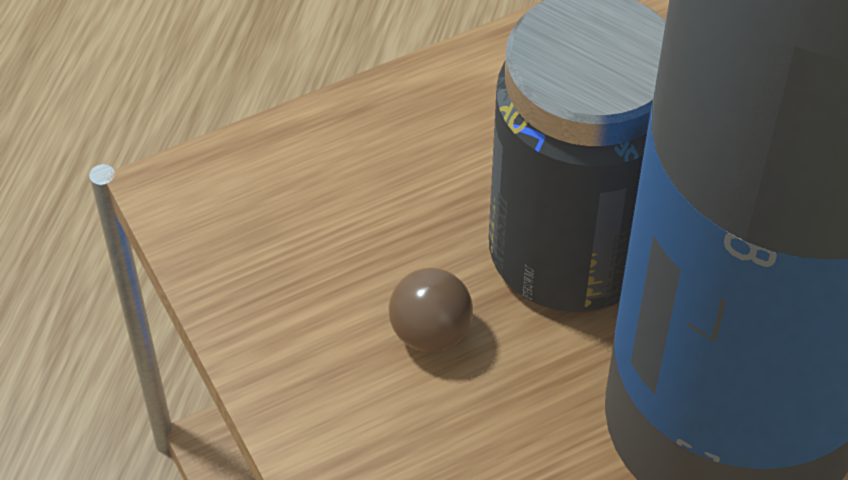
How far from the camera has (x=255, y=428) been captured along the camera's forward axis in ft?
2.036

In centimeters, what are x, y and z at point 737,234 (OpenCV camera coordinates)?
(8.3, -0.1, 47.6)

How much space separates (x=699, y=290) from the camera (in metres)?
0.506

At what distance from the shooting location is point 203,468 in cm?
83.0

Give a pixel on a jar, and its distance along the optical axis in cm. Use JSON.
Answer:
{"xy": [571, 148], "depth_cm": 57.2}

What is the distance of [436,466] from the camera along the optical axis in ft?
2.009

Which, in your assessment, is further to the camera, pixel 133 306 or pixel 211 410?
pixel 211 410

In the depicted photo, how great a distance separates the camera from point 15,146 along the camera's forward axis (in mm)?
960

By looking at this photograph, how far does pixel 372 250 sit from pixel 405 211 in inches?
0.85

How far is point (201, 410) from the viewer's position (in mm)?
847

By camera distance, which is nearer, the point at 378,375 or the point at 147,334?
the point at 378,375

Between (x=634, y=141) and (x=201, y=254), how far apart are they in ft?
0.582

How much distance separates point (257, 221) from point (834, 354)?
242mm

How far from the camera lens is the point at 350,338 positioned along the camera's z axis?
2.106 ft

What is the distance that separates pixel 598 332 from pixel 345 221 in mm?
104

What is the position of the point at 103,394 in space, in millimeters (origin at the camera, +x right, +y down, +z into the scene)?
(-155, 75, 872)

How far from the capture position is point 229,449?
83.5 centimetres
